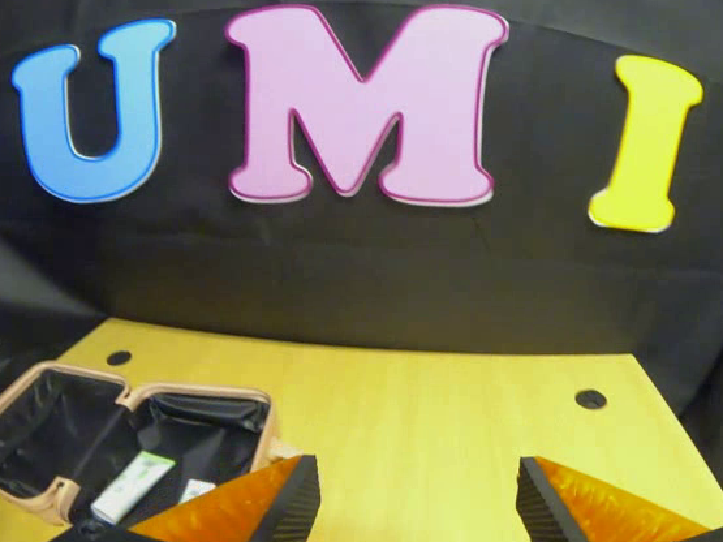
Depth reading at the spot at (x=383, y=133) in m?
Its depth is about 0.523 m.

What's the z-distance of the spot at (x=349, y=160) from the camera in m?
I'd say 0.550 m.

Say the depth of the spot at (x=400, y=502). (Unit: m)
That's 0.433 m.

